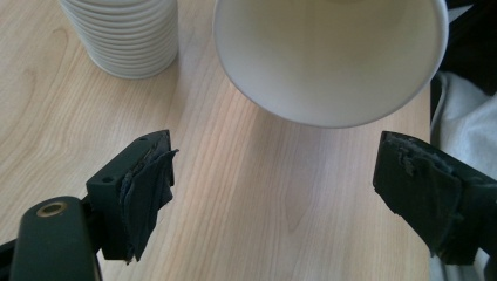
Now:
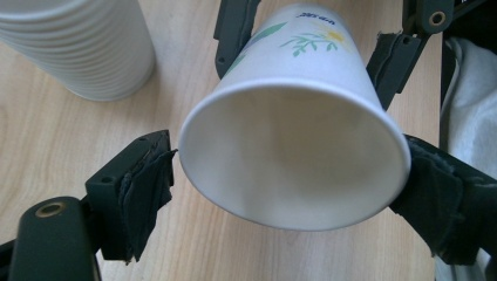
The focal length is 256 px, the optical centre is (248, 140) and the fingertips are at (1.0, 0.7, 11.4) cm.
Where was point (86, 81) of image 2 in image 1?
[113, 50]
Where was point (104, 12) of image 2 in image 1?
out of view
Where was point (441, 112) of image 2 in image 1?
[431, 127]
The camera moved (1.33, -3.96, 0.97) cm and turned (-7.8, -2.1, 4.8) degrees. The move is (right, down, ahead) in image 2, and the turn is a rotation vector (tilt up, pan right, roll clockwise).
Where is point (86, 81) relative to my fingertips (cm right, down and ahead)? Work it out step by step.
In image 1: (113, 50)
Lens distortion: small
Without the rotation = (113, 50) rotated by (7.8, 2.1, -4.8) degrees = (109, 23)
Disparity in y = 23 - 81 = -58 px
Pixels from centre = 23 - 140 = -117 px
Depth = (focal length * move down - pixels from centre * move ahead) / disparity = (256 * (-3.96) - (-117) * 0.97) / (-58) = (-1013.76 - (-113.49)) / (-58) = -900.27 / (-58) = 15.5 cm
Right of the camera ≈ -10.0 cm
Down from the camera ≈ -3.6 cm
From the fingertips = (right, down, depth) - fingertips = (-10.0, -3.6, 15.5) - (1.0, 0.7, 11.4) = (-11.0, -4.3, 4.1) cm
Would the fingertips close on that exact spot? no
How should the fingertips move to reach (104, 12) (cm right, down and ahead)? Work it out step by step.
In image 1: out of view, so can't triangulate
Depth ≈ 11.8 cm
Right of the camera = (x - centre x) * depth / focal length = (104 - 248) * 11.8 / 256 = -6.6 cm
Down from the camera = (y - centre y) * depth / focal length = (12 - 140) * 11.8 / 256 = -5.9 cm
From the fingertips = (right, down, depth) - fingertips = (-6.6, -5.9, 11.8) - (1.0, 0.7, 11.4) = (-7.6, -6.6, 0.4) cm
Would the fingertips close on that exact spot? no
